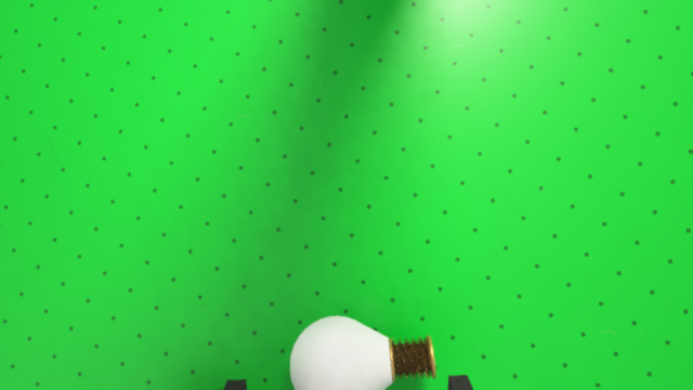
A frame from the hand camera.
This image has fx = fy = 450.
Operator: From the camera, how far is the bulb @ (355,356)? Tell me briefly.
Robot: Estimated at 0.166 meters.
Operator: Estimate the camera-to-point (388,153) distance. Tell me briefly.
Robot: The camera is 0.204 meters from point (388,153).
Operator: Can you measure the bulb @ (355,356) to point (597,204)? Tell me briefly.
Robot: 0.123 meters or so.
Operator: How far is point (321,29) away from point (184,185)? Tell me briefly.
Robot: Roughly 0.098 meters.
